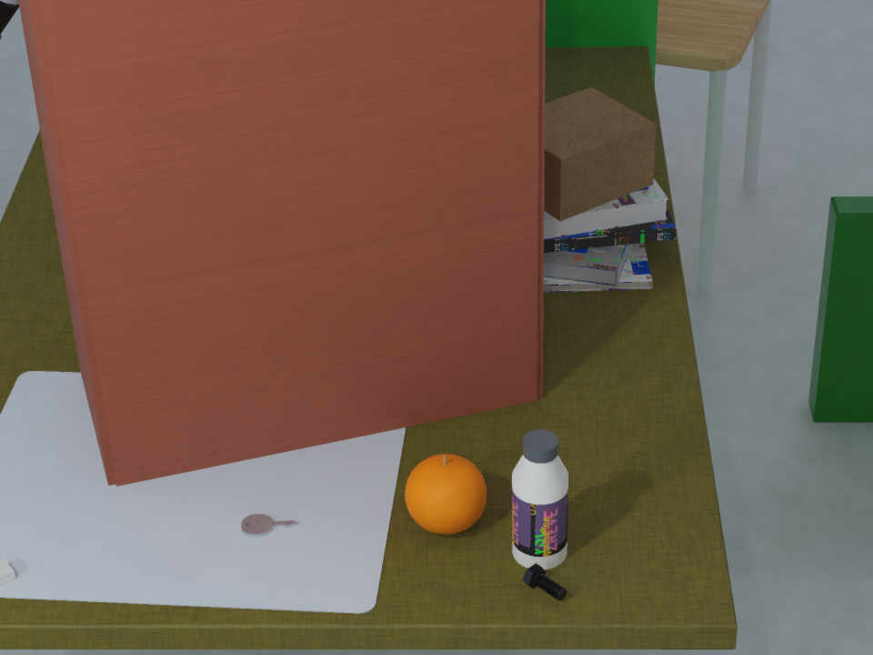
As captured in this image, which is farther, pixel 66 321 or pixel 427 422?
pixel 66 321

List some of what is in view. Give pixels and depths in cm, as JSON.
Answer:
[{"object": "bottle", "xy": [539, 502], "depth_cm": 156.6}, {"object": "bolt", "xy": [543, 582], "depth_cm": 157.6}]

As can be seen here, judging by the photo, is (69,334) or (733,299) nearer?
(69,334)

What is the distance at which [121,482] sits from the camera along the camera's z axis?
67.58 inches

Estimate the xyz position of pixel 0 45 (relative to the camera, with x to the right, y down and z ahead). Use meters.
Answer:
(-0.964, -0.624, 4.090)

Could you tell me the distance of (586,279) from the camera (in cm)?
196.7

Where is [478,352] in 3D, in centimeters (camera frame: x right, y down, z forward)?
(4.0, 2.4, 175.6)

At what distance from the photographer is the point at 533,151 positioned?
165.1cm

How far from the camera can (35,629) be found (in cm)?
156.9

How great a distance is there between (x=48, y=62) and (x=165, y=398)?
35.0cm

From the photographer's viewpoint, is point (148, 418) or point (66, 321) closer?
point (148, 418)

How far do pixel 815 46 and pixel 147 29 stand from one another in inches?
107.47

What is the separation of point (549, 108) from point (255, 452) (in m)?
0.528

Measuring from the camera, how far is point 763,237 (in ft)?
10.973

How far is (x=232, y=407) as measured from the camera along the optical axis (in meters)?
1.707

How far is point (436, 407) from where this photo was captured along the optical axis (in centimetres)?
177.7

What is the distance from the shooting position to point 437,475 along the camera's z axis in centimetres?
161.7

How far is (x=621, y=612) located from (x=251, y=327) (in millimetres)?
416
